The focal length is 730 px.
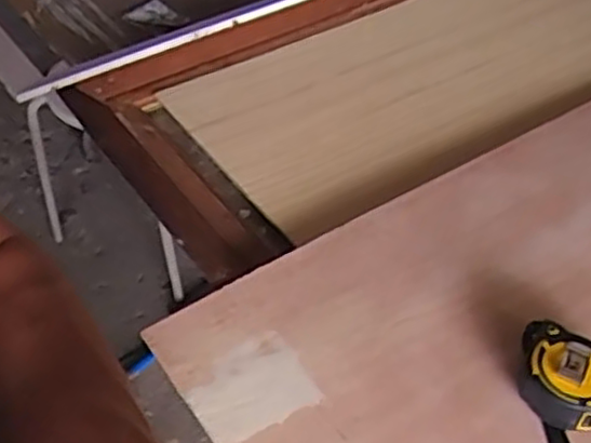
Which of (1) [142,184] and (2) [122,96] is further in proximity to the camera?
(2) [122,96]

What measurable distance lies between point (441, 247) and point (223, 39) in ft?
1.468

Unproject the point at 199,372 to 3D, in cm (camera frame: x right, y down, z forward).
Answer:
(-7.5, 11.8, 56.7)

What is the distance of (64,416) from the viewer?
0.261m

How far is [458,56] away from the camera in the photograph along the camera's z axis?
954mm

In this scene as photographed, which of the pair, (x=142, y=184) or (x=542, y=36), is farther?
(x=542, y=36)

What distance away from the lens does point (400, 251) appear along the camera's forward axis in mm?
656

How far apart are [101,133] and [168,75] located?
15.9 cm

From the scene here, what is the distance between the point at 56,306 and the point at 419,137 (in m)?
0.592

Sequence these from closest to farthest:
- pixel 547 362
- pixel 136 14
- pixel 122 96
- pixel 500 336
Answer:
pixel 547 362 < pixel 500 336 < pixel 122 96 < pixel 136 14

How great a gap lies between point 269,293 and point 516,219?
0.250m

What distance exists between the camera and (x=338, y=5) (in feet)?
3.232

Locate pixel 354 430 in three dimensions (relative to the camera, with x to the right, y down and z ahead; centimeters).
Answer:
(4.4, 15.3, 52.7)

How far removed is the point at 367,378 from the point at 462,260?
0.157 m

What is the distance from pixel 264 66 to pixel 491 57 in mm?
296

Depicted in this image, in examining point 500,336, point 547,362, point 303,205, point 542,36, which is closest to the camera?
point 547,362

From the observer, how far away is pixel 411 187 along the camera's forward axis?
756 millimetres

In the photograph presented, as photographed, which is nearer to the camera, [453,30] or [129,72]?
[129,72]

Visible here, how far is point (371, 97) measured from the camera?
0.890m

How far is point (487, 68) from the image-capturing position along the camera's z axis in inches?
36.22

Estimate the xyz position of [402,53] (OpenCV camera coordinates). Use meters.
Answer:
(0.139, -0.218, 0.940)

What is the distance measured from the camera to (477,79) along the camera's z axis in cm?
91.1

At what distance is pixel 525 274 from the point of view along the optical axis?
62.9cm
